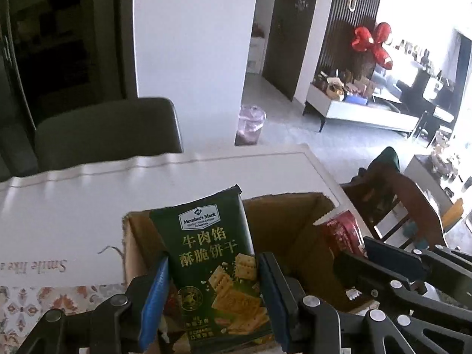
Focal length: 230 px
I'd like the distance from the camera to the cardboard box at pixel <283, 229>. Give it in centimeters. about 29.7 centimeters
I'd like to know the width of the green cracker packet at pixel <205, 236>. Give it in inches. about 1.6 inches
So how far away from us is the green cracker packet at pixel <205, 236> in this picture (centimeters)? about 10.8 centimeters
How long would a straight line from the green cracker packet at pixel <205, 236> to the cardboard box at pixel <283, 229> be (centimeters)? about 21.3 centimeters
